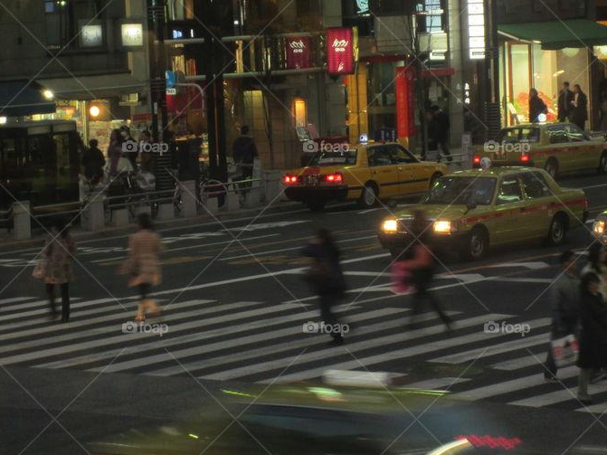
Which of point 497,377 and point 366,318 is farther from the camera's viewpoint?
point 366,318

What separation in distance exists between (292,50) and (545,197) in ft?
69.8

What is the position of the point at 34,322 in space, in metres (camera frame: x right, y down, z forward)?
(-4.15, 1.47, 20.41)

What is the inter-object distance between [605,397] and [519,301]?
18.7 ft

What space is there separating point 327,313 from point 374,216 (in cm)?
1429

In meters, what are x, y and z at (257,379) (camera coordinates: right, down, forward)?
(-0.54, 1.79, 15.61)

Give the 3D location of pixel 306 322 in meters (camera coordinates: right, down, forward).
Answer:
(0.04, 1.38, 19.17)

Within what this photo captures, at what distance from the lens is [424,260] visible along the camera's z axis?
18.1 metres

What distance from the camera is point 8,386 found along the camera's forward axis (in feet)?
52.4

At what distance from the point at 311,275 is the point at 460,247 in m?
6.90

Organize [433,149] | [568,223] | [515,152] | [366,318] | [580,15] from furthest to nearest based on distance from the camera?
1. [580,15]
2. [433,149]
3. [515,152]
4. [568,223]
5. [366,318]

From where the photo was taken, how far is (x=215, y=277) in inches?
939

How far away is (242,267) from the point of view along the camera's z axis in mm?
24773

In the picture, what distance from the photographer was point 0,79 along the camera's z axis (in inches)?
1558

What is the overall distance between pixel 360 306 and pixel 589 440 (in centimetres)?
817

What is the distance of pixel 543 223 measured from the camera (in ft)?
81.6

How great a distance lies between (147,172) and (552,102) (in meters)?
26.0

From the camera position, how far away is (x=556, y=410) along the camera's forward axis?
1365cm

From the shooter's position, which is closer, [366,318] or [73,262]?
[366,318]

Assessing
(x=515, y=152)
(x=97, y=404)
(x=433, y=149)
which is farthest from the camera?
(x=433, y=149)

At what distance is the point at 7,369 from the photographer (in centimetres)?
1701

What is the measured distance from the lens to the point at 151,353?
17.7 metres

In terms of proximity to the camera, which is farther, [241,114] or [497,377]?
[241,114]
